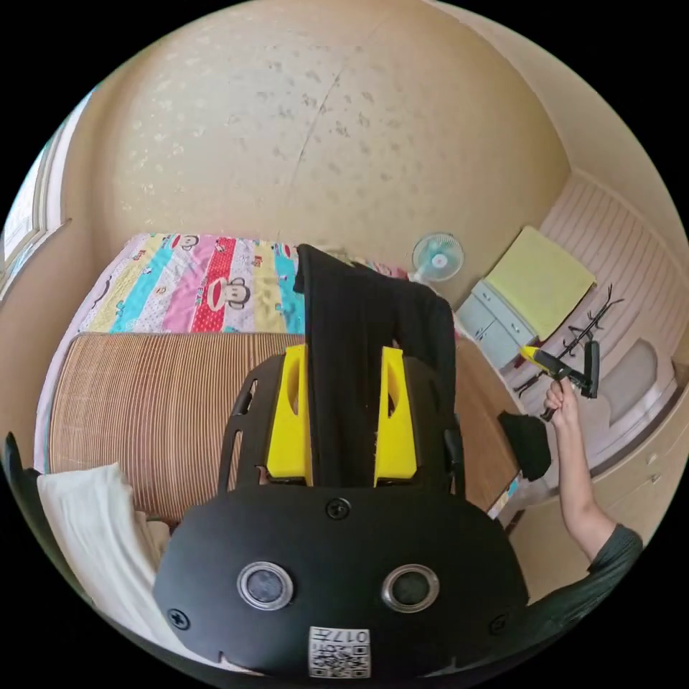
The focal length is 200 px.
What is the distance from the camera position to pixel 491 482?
0.50 meters

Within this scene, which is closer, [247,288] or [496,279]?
[247,288]

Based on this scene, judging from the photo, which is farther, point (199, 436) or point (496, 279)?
point (496, 279)

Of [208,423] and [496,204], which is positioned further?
[496,204]

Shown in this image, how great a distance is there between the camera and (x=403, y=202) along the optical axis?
960 mm

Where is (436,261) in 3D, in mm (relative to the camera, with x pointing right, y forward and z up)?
(535, 1084, 539)

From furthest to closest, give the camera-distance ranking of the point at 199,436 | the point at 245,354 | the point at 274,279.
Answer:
the point at 274,279, the point at 245,354, the point at 199,436

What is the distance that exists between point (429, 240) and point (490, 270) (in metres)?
1.18

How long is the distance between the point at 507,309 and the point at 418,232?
3.611 ft

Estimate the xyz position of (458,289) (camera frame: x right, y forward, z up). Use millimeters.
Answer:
(1074, 1737, 595)

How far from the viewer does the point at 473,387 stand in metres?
0.80

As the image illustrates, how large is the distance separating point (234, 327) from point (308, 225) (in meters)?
0.72

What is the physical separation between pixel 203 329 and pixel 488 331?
209.2cm

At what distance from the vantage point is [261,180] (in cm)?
66.6

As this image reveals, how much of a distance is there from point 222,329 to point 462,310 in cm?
210.0

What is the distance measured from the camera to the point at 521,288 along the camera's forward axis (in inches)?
55.32

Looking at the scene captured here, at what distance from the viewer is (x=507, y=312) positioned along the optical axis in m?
1.47

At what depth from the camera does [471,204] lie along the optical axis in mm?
1060

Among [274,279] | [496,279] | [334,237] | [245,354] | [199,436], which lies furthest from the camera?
[496,279]

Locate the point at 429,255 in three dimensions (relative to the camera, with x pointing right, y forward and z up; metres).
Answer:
(0.492, 1.075, 0.569)

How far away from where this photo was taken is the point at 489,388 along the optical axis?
83.7cm

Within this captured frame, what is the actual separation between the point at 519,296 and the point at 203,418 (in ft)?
7.46

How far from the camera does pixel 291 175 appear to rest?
0.70 meters
